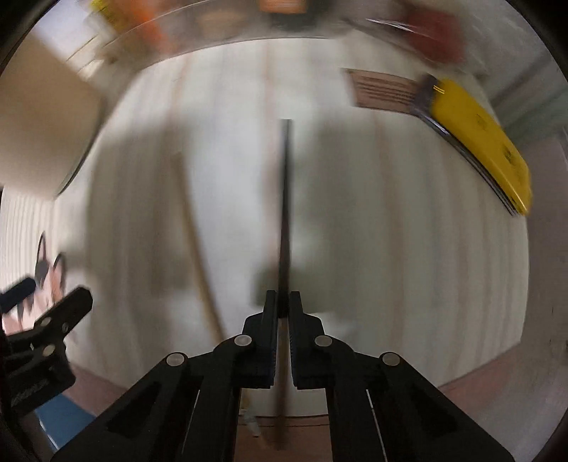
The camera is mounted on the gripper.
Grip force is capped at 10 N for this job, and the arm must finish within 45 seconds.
Depth estimate for the striped cream mat @ x=390, y=248, please. Tell me briefly.

Roughly 4.7 in.

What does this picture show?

It shows a black gripper above a pale striped surface with two thin sticks, one dark and one tan, and a few other items around the edges.

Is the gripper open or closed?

It looks closed.

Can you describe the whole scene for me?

A dark thin stick and a lighter tan one lie on a pale surface with faint stripes. A yellow object with a dark edge sits at the upper right, and a beige object is at the upper left. Black gripper parts with visible screws reach in from the bottom and left.

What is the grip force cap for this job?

10 N

